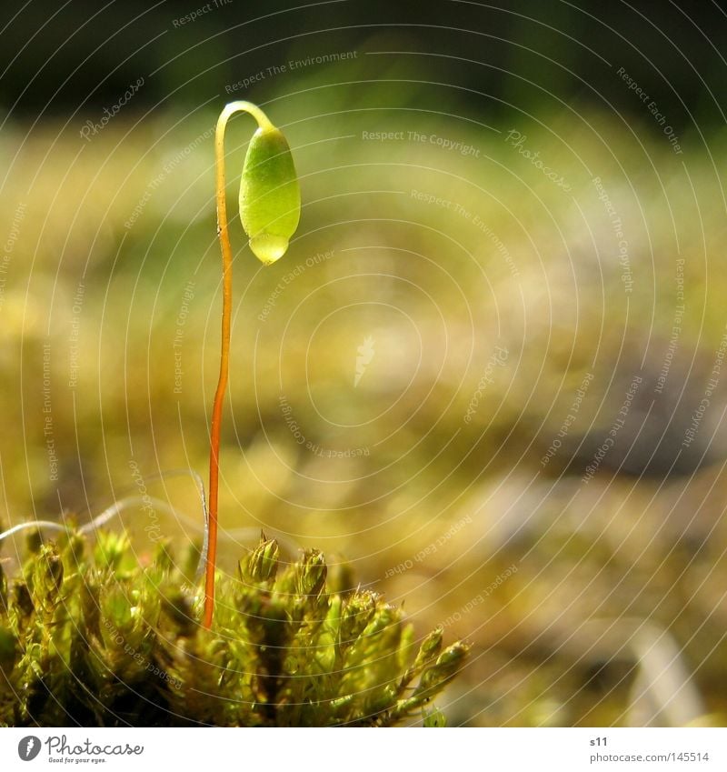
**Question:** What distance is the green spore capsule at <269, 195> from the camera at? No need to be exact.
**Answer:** 29 mm

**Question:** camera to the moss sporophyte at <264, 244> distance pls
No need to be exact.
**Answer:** 29 mm

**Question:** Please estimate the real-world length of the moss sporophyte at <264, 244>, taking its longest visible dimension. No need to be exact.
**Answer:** 13 mm

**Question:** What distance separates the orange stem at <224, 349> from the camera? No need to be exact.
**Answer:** 30 mm

